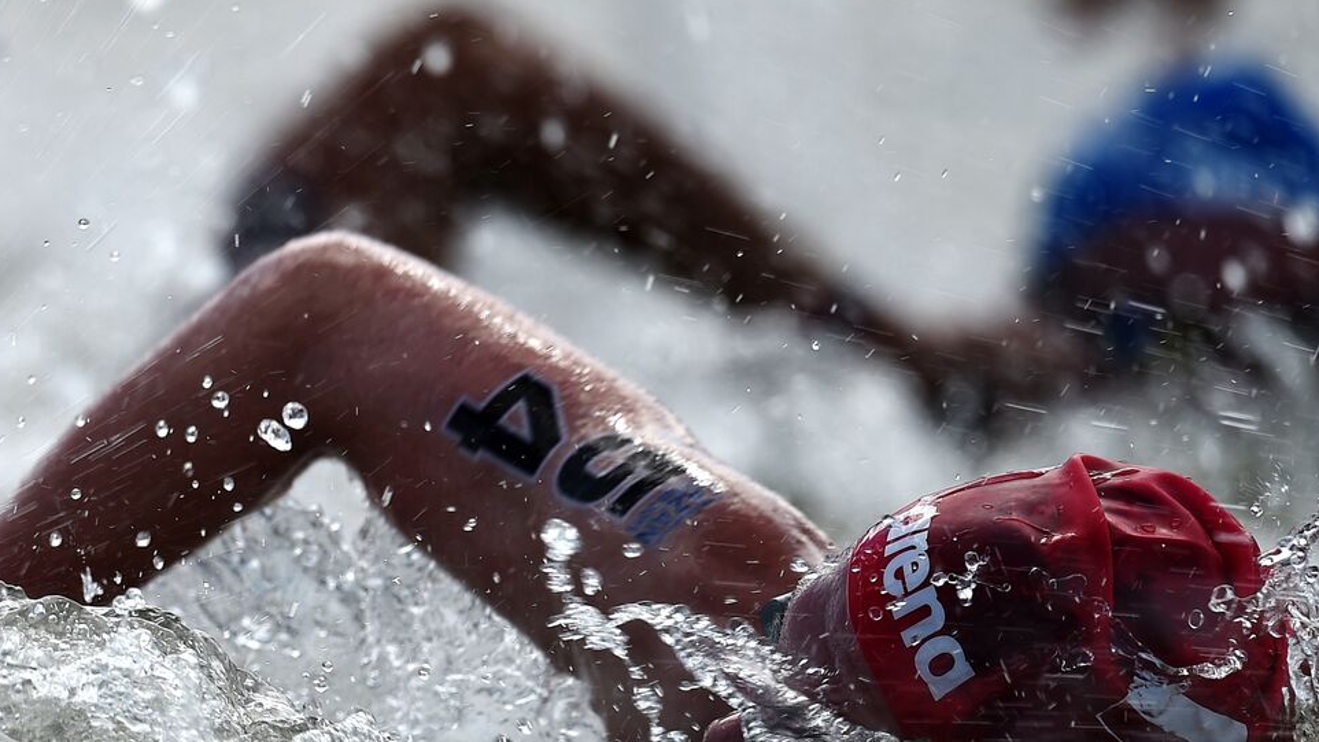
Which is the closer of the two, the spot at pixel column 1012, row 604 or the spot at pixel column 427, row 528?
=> spot at pixel column 1012, row 604
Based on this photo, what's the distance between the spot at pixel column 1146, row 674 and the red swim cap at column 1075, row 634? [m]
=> 0.036
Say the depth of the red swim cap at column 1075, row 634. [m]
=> 1.170
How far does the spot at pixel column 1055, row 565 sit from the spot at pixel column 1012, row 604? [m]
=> 0.026
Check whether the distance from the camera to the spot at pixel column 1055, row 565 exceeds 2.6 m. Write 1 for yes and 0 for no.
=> 0
